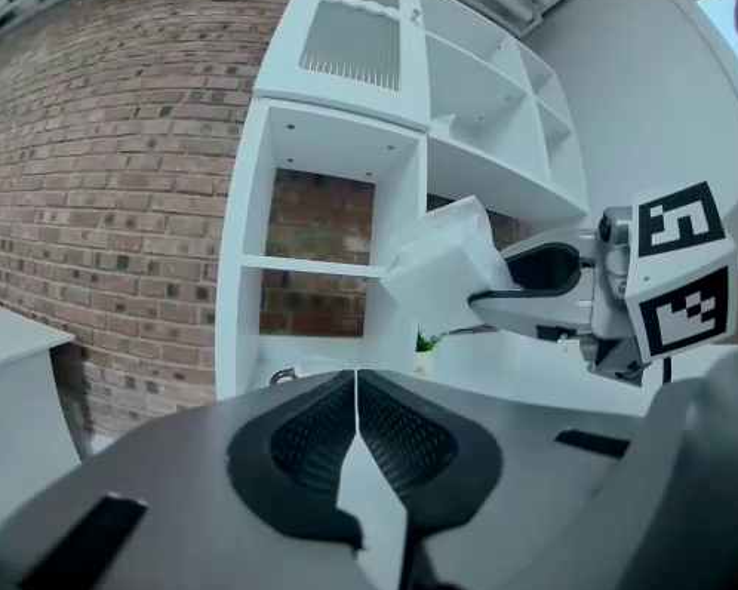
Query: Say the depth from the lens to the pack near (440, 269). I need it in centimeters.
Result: 17.9 centimeters
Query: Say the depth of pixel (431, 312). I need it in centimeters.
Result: 21.6 centimeters
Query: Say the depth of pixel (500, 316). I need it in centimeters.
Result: 16.7 centimeters
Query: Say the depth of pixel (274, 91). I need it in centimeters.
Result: 23.1 centimeters
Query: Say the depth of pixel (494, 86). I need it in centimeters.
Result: 43.9 centimeters
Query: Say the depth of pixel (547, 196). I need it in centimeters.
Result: 50.6 centimeters
